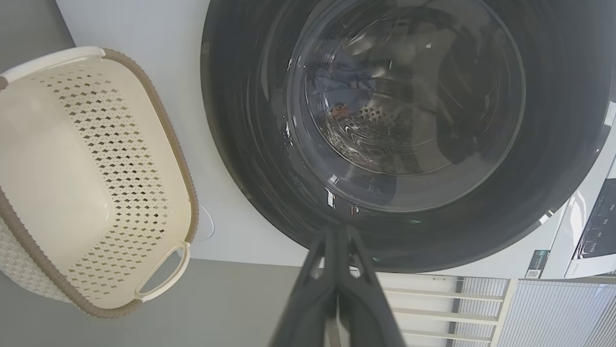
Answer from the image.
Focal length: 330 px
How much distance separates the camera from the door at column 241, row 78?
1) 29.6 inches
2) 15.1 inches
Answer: 2
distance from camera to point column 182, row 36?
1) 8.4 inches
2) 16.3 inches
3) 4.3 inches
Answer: 2
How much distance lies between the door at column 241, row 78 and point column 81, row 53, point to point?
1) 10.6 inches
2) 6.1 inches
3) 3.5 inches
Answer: 2
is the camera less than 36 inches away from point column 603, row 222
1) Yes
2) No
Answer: 1
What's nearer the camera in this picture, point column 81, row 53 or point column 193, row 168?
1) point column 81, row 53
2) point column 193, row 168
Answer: 1
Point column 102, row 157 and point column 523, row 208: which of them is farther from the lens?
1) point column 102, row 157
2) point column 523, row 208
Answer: 1
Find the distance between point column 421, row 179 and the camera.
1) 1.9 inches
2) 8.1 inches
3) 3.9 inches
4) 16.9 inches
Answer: 4
